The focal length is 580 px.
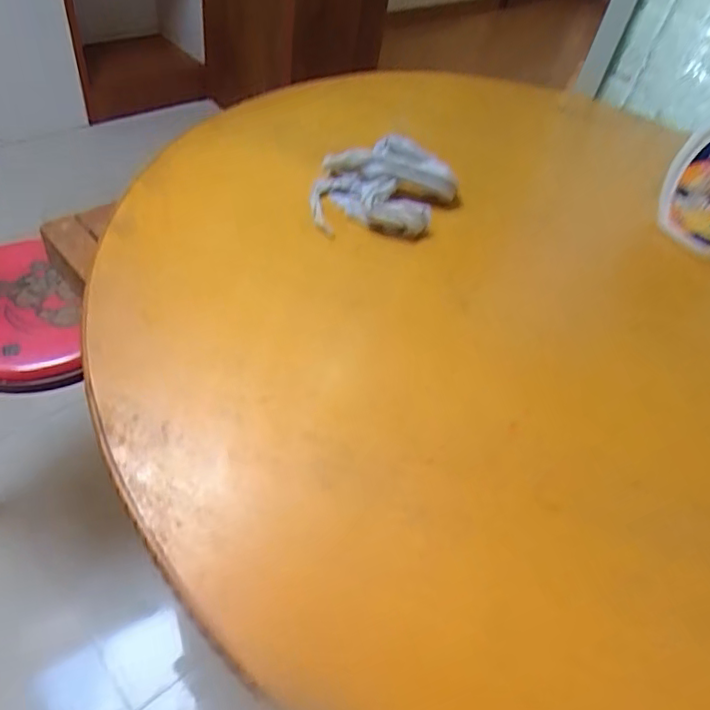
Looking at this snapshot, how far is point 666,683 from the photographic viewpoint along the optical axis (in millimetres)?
309

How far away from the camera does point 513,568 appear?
1.105 ft

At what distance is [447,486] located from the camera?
0.363 meters

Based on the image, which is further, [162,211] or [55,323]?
[55,323]

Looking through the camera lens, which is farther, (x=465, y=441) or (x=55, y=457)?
(x=55, y=457)

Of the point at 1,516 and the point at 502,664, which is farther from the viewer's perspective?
the point at 1,516

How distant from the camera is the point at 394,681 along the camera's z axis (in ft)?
0.954

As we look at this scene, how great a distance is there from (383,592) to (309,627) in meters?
0.044

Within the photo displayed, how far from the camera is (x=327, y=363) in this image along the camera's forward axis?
1.364 ft

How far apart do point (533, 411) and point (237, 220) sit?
28.7 cm

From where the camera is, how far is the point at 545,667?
12.05 inches

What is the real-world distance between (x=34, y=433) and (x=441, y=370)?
1080 millimetres

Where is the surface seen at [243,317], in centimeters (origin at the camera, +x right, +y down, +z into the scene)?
(-8.4, -2.8, 43.8)

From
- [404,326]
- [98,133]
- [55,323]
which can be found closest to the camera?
[404,326]

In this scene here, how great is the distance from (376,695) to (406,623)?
3.7cm

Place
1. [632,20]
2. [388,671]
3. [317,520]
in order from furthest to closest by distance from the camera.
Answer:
[632,20], [317,520], [388,671]

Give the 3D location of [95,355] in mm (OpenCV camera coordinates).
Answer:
(-177, 0, 397)

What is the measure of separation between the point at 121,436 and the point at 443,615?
21.6 centimetres

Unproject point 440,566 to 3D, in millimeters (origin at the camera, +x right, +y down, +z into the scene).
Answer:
(48, 119, 329)

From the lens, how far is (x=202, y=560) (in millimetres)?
318

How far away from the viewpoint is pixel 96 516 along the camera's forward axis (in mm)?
1194

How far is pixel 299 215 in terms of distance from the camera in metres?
0.512

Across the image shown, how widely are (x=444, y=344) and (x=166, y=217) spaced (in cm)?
26.4
